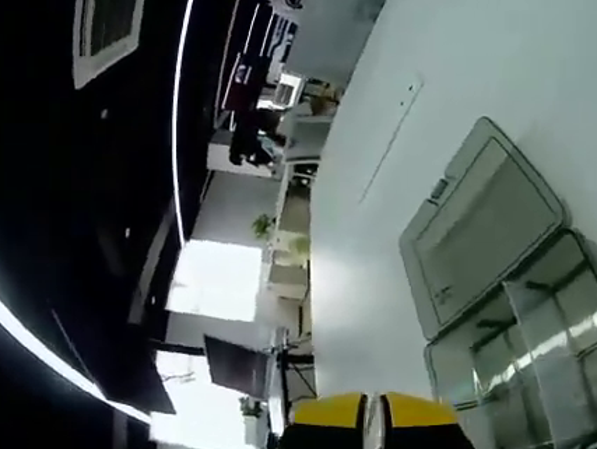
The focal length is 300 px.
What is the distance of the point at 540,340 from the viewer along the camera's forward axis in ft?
0.36

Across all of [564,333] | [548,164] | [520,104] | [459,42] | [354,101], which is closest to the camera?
[564,333]

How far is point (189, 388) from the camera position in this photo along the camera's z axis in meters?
3.51

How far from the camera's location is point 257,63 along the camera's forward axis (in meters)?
2.78

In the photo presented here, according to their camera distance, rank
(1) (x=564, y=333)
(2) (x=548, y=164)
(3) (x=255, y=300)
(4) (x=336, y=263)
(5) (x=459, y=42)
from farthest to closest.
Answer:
(3) (x=255, y=300) > (4) (x=336, y=263) > (5) (x=459, y=42) > (2) (x=548, y=164) > (1) (x=564, y=333)

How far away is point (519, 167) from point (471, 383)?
18.2 centimetres

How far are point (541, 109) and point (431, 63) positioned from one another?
26.6 cm

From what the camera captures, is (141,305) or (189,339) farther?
(189,339)

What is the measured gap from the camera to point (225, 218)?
5.77 meters

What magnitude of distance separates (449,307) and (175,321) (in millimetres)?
5113

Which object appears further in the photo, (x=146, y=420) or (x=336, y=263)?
(x=146, y=420)

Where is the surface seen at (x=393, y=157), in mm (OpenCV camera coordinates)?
(157, -117, 474)

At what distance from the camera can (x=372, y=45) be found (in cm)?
78.1

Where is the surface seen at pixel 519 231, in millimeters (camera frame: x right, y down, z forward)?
(139, 1, 149)

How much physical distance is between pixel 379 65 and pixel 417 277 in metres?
0.62

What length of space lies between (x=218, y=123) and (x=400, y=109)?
6226mm

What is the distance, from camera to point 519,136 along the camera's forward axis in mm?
195

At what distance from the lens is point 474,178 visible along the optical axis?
20.8cm

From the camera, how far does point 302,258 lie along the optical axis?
15.141ft

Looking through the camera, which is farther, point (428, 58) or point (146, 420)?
point (146, 420)

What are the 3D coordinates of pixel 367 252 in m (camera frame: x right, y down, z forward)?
(0.124, 0.050, 0.522)

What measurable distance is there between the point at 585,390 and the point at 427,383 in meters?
0.20

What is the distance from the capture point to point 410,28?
19.46 inches
